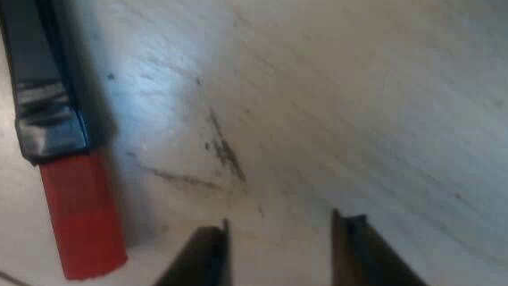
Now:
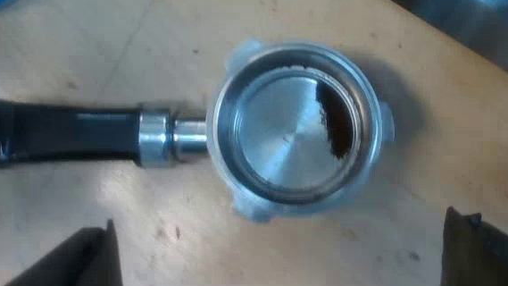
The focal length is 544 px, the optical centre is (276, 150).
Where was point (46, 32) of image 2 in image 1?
out of view
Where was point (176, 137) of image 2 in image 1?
out of view
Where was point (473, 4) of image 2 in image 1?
out of view
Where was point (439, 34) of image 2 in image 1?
out of view
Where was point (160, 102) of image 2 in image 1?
out of view
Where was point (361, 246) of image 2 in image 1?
out of view
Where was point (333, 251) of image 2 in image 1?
out of view
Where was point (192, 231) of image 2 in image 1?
out of view
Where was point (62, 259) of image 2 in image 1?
on the gripper
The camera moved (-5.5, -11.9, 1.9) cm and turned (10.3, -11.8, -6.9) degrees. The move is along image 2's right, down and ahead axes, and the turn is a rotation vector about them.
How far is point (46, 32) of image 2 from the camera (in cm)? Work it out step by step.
In image 1: out of view, so can't triangulate
Estimated depth ≈ 23.8 cm
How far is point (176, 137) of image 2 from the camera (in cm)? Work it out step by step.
In image 1: out of view, so can't triangulate
Estimated depth ≈ 20.8 cm
